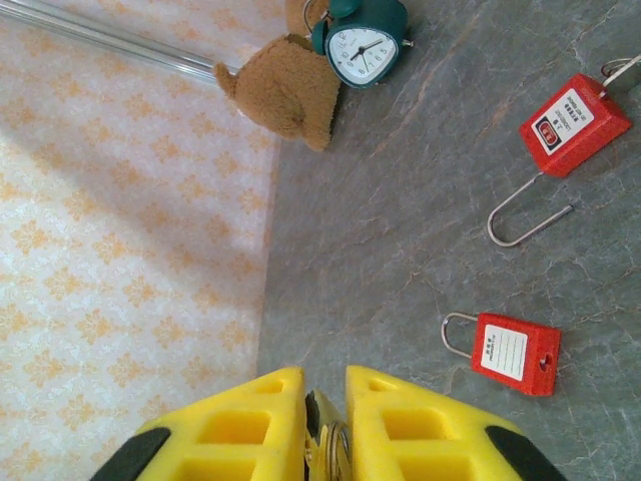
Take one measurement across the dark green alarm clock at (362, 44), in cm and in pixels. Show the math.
Physical size ≈ 10.7 cm
Edge pixels: (312, 44), (411, 44)
Size in the image = 411 − 312 = 99 px
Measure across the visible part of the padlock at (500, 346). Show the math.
Physical size ≈ 3.8 cm
Edge pixels: (493, 378), (507, 317)
Size in the image = √((507 − 493)² + (378 − 317)²) = 63 px
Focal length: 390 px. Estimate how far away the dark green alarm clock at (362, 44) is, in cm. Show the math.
Depth = focal length × physical size / size in the image = 390 × 10.7 / 99 = 42.2 cm
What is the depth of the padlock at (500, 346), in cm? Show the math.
Depth = focal length × physical size / size in the image = 390 × 3.8 / 63 = 23.5 cm
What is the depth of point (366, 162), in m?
0.471
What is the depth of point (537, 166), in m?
0.258
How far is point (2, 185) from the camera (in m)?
0.652
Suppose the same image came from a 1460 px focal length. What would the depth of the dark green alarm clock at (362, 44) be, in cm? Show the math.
Depth = focal length × physical size / size in the image = 1460 × 10.7 / 99 = 157.8 cm
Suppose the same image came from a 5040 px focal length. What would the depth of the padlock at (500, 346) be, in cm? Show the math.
Depth = focal length × physical size / size in the image = 5040 × 3.8 / 63 = 304.0 cm
